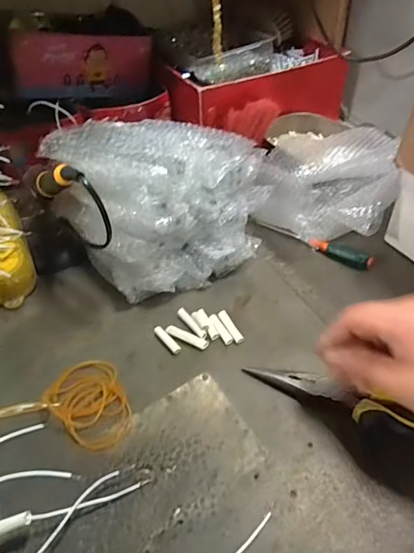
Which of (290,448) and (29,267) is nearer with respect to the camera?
(290,448)

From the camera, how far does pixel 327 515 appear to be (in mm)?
287

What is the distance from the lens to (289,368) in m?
0.364

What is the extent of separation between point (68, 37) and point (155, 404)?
512 millimetres

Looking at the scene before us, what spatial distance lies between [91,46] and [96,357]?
1.503 ft

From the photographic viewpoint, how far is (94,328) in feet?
1.340

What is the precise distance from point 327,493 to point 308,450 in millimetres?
31

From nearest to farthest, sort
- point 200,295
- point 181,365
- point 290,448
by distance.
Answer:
point 290,448, point 181,365, point 200,295

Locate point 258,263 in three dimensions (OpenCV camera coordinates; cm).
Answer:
(5.7, -1.4, 47.1)

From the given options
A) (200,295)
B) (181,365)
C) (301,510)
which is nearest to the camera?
(301,510)

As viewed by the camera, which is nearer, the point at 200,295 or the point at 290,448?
the point at 290,448

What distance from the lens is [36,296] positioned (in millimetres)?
442

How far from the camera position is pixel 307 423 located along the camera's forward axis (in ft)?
1.088

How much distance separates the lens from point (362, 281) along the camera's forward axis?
44.2 centimetres

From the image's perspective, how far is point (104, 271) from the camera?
0.464 meters

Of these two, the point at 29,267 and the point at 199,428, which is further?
the point at 29,267

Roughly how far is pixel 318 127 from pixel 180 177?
345 millimetres

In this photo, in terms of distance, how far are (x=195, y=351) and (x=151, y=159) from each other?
175 mm

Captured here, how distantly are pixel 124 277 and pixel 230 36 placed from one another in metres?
0.492

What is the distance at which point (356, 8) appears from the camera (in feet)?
2.071

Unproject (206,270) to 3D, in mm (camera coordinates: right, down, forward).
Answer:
(0, -6, 435)

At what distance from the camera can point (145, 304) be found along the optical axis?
0.428m

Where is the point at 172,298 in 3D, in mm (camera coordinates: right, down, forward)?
(-35, 22, 433)
